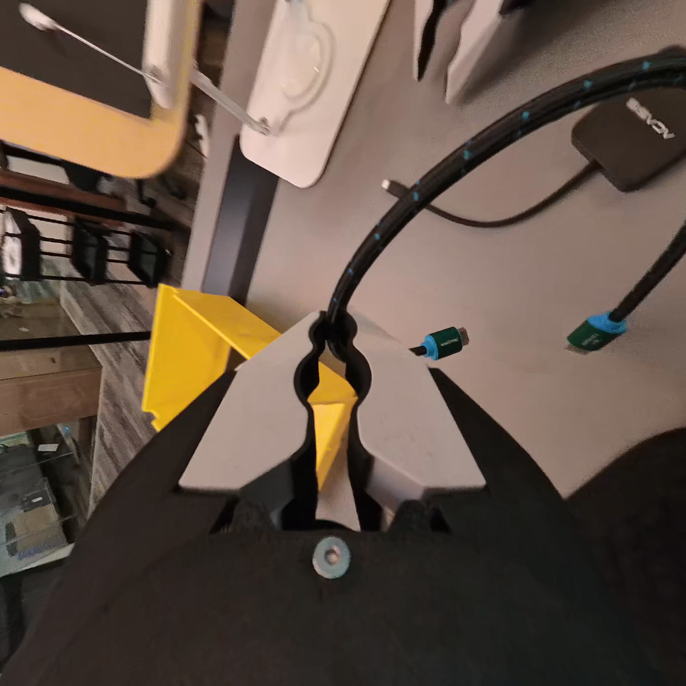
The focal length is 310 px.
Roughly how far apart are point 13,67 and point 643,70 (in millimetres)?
376

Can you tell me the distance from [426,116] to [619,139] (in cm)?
15.3

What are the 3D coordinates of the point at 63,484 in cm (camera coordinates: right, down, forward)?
(-372.1, 187.4, 398.2)

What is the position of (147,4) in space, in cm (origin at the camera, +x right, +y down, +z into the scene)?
(-14.1, -24.4, 21.8)

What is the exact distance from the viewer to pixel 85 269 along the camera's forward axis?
1.720 m

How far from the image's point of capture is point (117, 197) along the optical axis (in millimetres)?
2232

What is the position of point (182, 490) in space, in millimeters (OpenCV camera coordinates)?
(-33, 30, 62)

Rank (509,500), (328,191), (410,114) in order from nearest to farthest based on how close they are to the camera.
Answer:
(509,500)
(410,114)
(328,191)

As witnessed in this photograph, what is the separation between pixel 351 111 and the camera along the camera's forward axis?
0.332 metres

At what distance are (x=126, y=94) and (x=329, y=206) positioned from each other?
0.200 metres

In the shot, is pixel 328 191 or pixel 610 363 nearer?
pixel 610 363

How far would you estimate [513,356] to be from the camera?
26.5 cm

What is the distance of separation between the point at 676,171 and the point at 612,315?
119 millimetres

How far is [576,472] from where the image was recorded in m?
0.248

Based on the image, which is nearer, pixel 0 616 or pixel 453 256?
pixel 453 256

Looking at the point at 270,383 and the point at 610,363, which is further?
the point at 610,363

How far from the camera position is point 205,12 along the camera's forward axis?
4.842 feet

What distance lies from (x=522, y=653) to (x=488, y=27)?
0.314 metres

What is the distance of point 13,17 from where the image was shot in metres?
0.212

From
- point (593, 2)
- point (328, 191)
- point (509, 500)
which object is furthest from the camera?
point (328, 191)

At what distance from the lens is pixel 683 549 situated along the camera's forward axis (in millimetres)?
203

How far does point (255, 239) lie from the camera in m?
0.438

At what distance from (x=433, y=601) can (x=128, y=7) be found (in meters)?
0.369
